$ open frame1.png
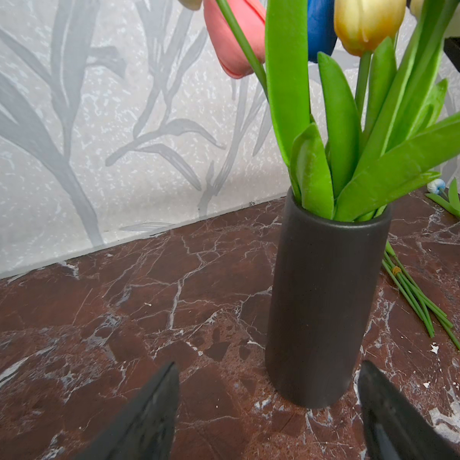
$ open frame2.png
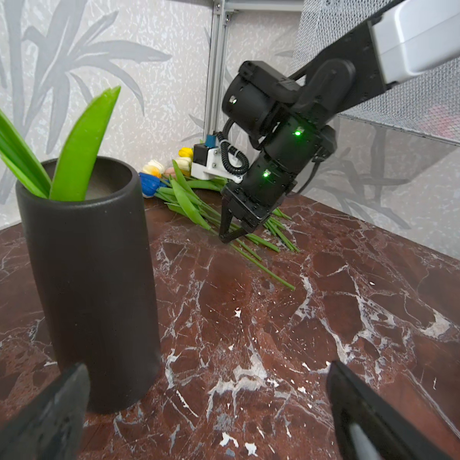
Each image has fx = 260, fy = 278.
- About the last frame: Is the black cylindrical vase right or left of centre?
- left
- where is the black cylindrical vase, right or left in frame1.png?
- right
